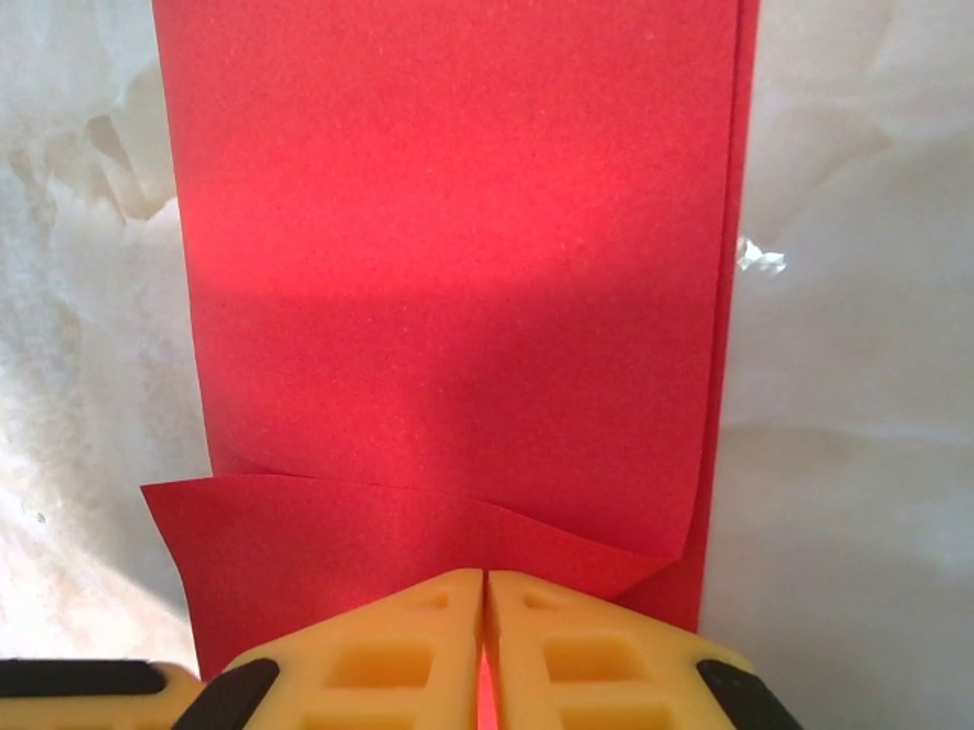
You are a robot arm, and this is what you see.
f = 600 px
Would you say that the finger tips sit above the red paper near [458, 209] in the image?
No.

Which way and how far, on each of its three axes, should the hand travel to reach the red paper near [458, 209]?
Left: 0.4 centimeters, up: 5.7 centimeters, forward: 1.3 centimeters.

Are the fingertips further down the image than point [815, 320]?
Yes.

